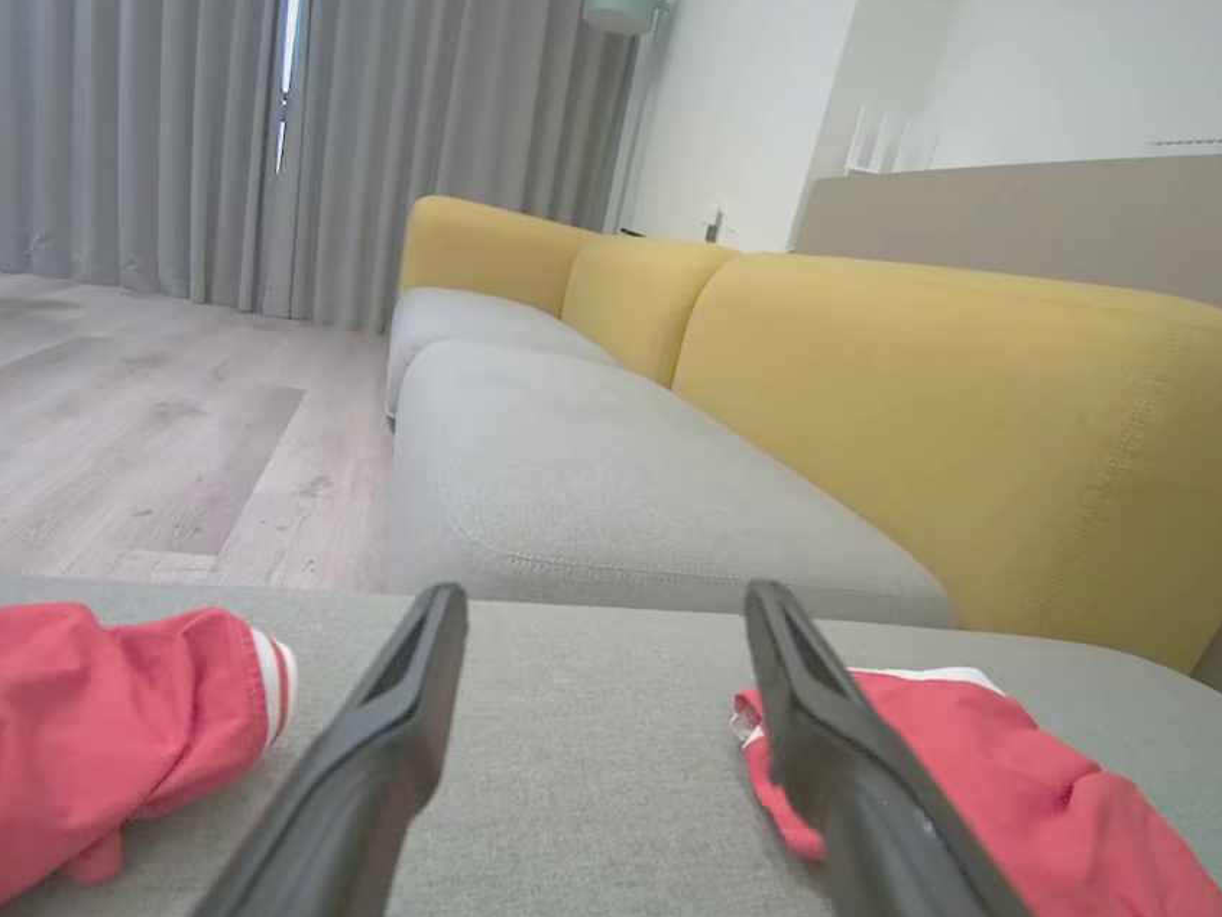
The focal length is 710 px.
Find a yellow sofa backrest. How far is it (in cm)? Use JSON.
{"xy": [1059, 427], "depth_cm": 72.4}
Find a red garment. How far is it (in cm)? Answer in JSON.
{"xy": [1124, 897], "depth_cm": 22.9}
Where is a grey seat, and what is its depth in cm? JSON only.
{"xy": [577, 496], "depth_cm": 68.2}
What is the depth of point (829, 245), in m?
1.685
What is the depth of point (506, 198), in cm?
332.5
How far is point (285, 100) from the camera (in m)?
2.956
